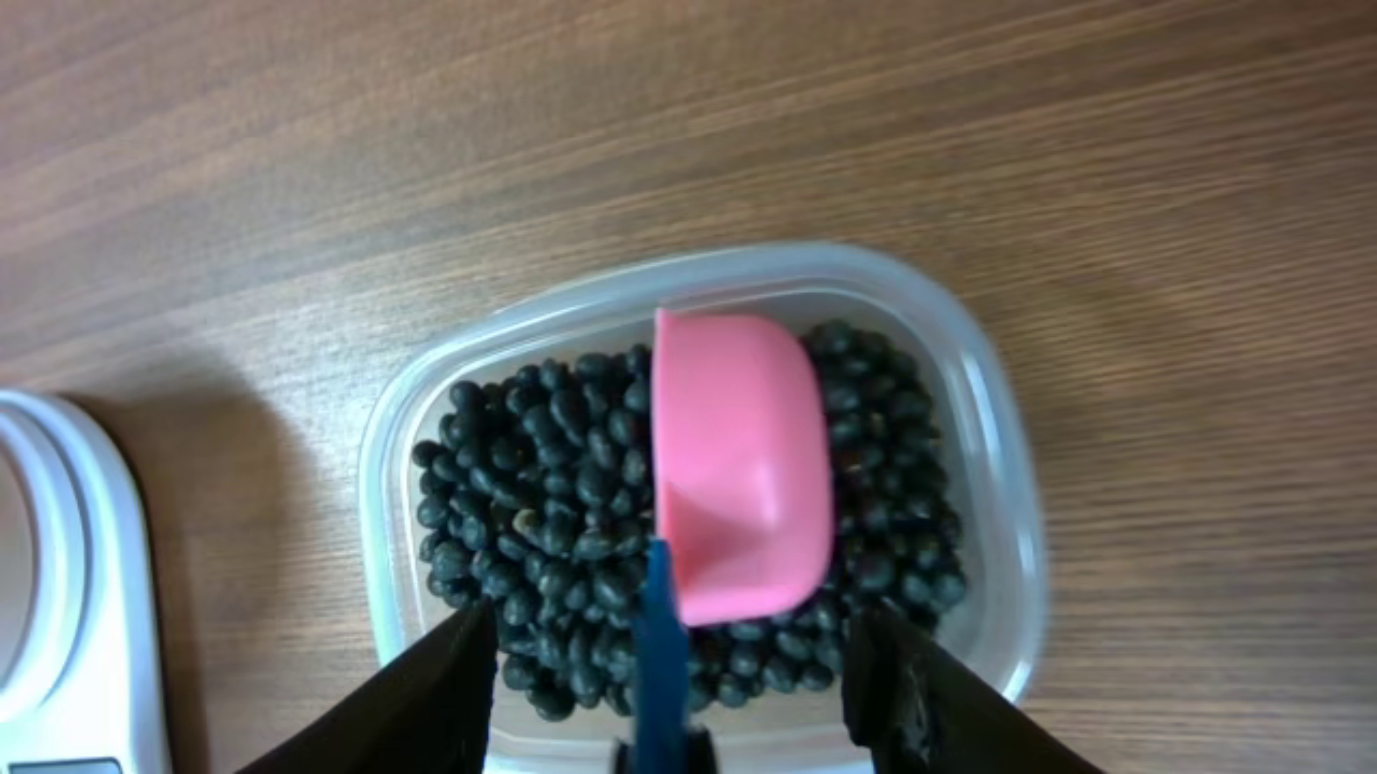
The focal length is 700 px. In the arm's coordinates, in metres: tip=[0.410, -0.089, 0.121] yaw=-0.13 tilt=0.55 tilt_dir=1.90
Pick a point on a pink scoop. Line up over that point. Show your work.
Pink scoop: at (743, 474)
Spot straight below the gripper: (741, 575)
Error right in the image ≈ 0.001 m
Error up in the image ≈ 0.020 m
Image right, in the arm's axes = (cos(yaw), sin(yaw)) = (cos(-0.13), sin(-0.13)) = (0.992, -0.130)
Image up, in the arm's axes = (-sin(yaw), cos(yaw)) = (0.130, 0.992)
Move = error right * image right + error up * image up = 0.001 * (0.992, -0.130) + 0.020 * (0.130, 0.992) = (0.004, 0.020) m
New position = tip + move = (0.410, -0.089) + (0.004, 0.020) = (0.414, -0.069) m
Distance to move = sqrt(0.004^2 + 0.020^2) = 0.02040 m
Lined up before the move (within 0.02 m)? 0.02040 >= 0.02, so no
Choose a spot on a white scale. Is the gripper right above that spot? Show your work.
White scale: at (78, 626)
Spot straight below the gripper: (741, 575)
Error right in the image ≈ -0.282 m
Error up in the image ≈ -0.052 m
Image right, in the arm's axes = (cos(yaw), sin(yaw)) = (cos(-0.13), sin(-0.13)) = (0.992, -0.130)
Image up, in the arm's axes = (-sin(yaw), cos(yaw)) = (0.130, 0.992)
Move = error right * image right + error up * image up = -0.282 * (0.992, -0.130) + (-0.052) * (0.130, 0.992) = (-0.287, -0.015) m
New position = tip + move = (0.410, -0.089) + (-0.287, -0.015) = (0.123, -0.104) m
Distance to move = sqrt((-0.287)^2 + (-0.015)^2) = 0.287 m
Lined up (within 0.02 m)? 0.287 >= 0.02, so no
